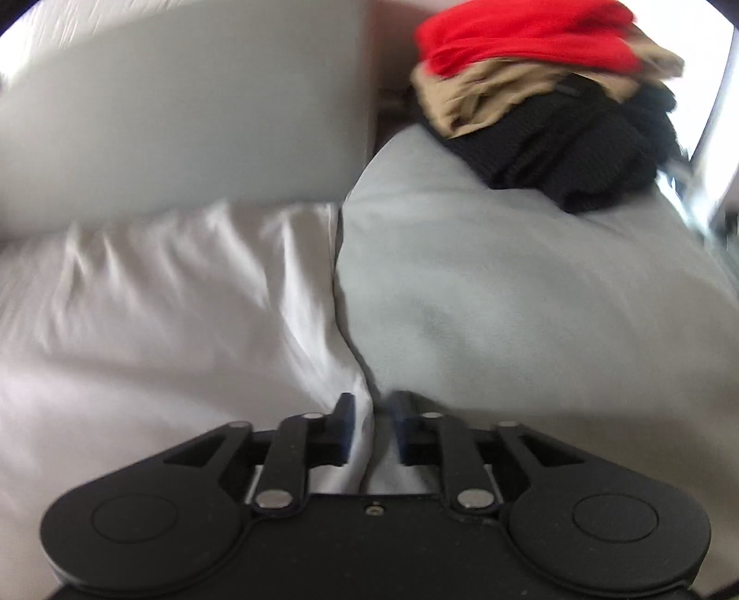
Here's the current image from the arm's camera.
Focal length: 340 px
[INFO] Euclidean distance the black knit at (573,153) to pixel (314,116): 0.232 m
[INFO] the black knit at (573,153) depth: 0.179 m
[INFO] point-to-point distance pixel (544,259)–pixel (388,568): 0.163 m
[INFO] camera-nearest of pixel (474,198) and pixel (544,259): Pixel (544,259)
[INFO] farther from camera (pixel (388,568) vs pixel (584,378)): Pixel (584,378)
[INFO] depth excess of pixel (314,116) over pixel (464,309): 0.126 m
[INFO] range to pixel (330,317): 0.212 m
